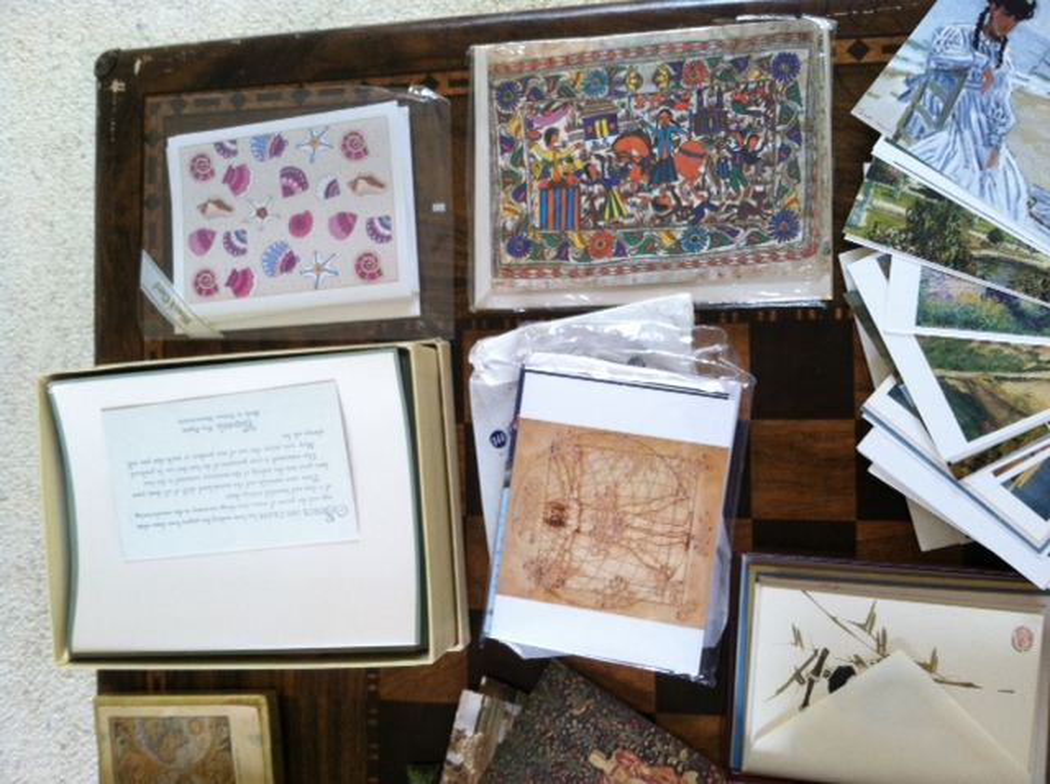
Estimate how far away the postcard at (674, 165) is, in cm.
54.2
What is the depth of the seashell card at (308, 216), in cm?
58.1
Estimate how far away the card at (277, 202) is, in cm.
58.1
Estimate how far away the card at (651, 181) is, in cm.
54.2
